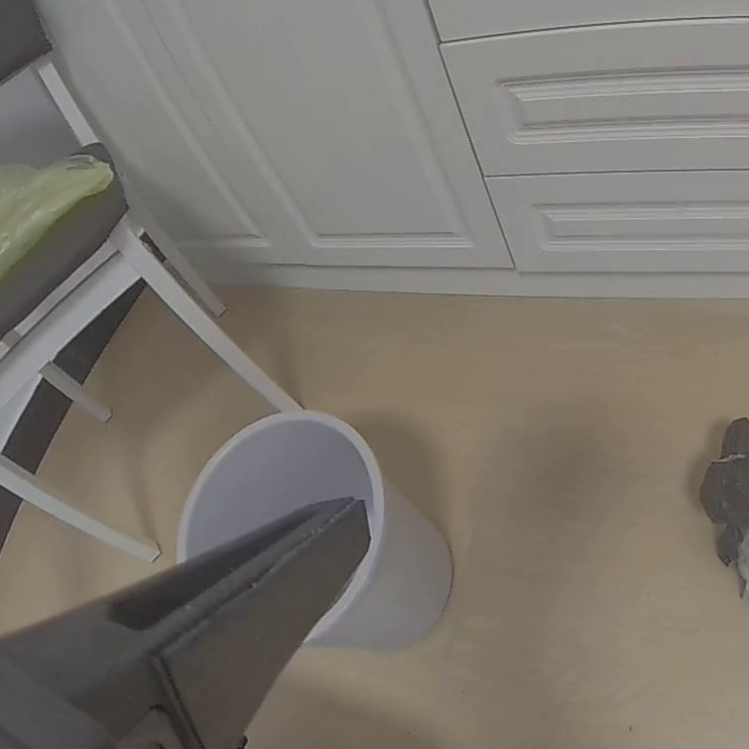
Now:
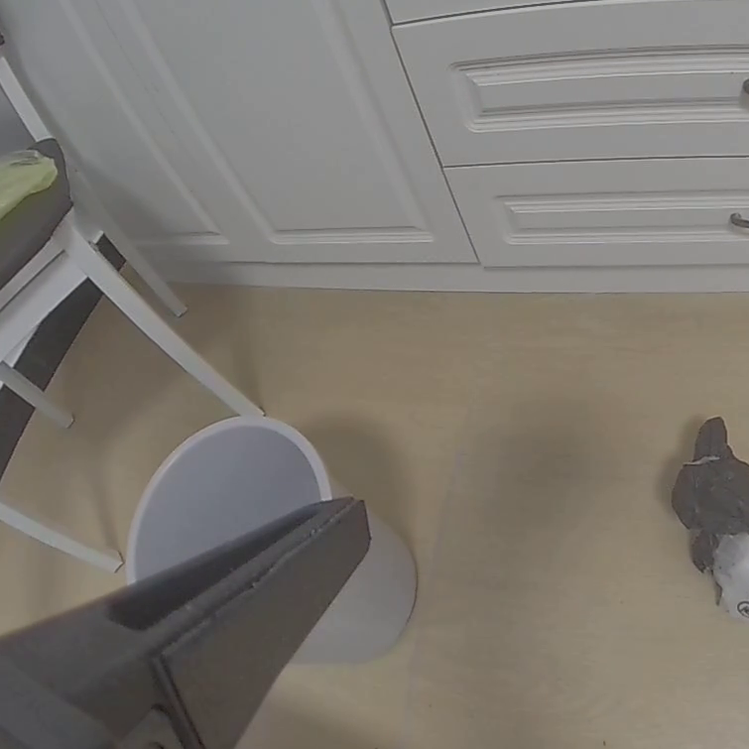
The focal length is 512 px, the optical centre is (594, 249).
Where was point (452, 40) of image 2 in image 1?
[497, 58]
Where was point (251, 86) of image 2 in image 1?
[300, 98]
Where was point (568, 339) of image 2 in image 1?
[600, 342]
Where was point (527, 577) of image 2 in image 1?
[559, 569]
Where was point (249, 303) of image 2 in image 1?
[288, 303]
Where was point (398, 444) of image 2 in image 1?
[435, 441]
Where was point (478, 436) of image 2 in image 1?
[513, 434]
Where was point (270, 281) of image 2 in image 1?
[309, 283]
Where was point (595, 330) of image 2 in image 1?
[626, 334]
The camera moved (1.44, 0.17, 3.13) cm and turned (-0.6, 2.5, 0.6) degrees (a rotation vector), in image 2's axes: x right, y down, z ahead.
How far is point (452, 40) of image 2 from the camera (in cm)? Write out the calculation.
In image 1: (497, 58)
Lens distortion: too large to triangulate
Estimated depth ~ 47.2 cm
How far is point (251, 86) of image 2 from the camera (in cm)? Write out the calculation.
In image 1: (300, 98)
Lens distortion: too large to triangulate
Estimated depth ~ 52.5 cm
